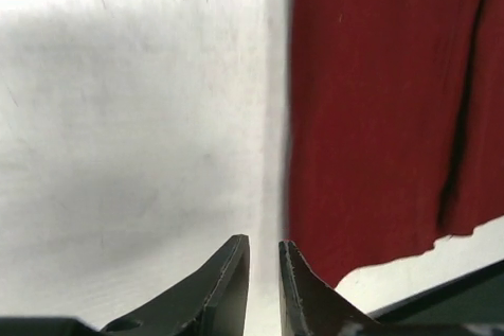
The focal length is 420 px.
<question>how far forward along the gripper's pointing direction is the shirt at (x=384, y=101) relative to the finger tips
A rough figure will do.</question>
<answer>About 9 centimeters along the axis.</answer>
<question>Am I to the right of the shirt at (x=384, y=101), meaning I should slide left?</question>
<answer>no</answer>
